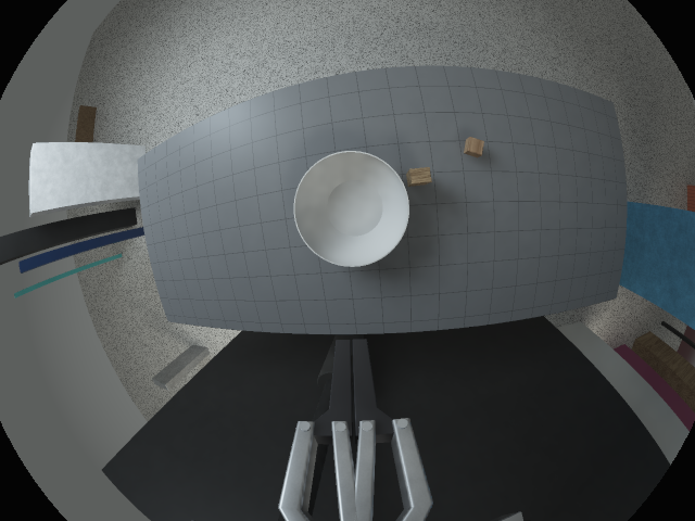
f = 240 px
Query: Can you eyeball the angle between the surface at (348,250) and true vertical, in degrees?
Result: ~44 deg
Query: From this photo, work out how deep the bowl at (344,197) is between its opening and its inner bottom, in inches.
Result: ~2.3 inches
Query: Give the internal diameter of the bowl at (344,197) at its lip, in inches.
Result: ~7.3 inches
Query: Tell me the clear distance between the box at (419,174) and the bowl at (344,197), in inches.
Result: ~0.4 inches
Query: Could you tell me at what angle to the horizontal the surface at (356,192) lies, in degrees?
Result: ~0 deg
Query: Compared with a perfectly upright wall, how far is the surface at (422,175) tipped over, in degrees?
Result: ~90 deg
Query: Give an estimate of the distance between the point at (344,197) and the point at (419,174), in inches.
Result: ~5.9 inches
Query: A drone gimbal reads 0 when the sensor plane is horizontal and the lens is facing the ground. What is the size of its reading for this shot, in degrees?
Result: ~18 deg
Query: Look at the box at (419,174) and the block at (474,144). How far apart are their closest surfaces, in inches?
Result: ~3.5 inches
